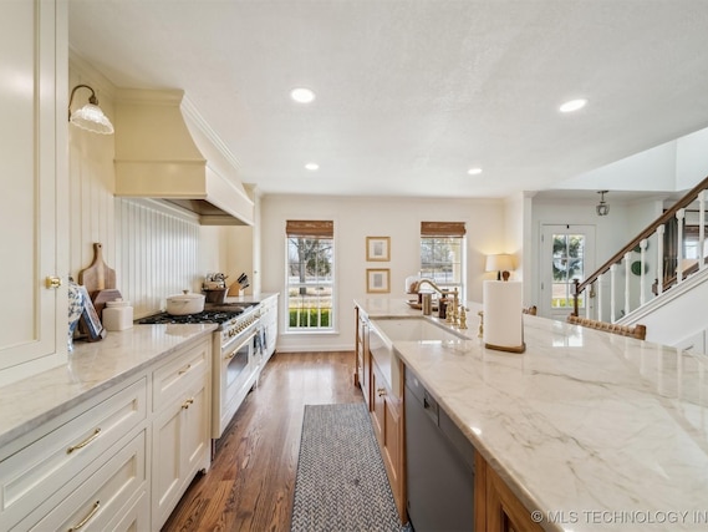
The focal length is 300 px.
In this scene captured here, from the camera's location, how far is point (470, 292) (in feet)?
16.5

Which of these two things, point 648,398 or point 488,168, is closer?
point 648,398

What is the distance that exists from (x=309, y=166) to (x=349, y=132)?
0.96 meters

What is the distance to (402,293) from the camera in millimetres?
4912

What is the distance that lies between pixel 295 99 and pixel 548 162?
273cm

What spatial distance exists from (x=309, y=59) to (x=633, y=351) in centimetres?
204

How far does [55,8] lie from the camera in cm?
117

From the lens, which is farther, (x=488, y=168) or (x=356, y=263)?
(x=356, y=263)

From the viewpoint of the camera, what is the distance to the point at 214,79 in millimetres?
1799

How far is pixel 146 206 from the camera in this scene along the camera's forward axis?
223cm

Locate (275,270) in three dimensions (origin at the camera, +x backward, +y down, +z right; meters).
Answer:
(-4.73, 0.07, -1.21)

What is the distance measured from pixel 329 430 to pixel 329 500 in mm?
709

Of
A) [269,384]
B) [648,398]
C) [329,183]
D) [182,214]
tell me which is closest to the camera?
[648,398]

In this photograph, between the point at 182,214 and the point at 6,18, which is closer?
the point at 6,18

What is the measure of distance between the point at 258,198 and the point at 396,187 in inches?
79.1

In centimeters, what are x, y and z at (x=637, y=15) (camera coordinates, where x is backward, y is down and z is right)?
(-131, -111, 126)

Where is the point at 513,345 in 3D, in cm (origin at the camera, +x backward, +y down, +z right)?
(-118, 32, 64)

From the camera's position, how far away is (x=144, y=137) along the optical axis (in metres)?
1.97

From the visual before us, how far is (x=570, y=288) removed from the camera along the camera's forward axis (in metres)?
4.96

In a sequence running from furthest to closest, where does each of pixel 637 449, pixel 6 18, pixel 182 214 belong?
pixel 182 214
pixel 6 18
pixel 637 449

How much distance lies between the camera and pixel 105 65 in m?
1.71

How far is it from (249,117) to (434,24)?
4.74ft

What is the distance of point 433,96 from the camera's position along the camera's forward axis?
1950 mm
